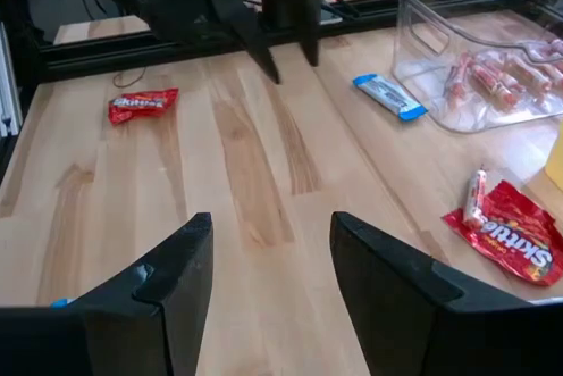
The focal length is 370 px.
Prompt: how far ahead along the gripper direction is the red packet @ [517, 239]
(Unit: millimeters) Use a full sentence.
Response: The remaining forward travel before the fingers are even with the red packet @ [517, 239] is 151 mm.

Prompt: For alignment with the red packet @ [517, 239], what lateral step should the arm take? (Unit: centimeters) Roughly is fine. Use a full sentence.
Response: The left/right displacement of the red packet @ [517, 239] relative to the tool tip is 20 cm right.

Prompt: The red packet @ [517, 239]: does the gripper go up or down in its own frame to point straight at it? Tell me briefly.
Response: The gripper should go down.

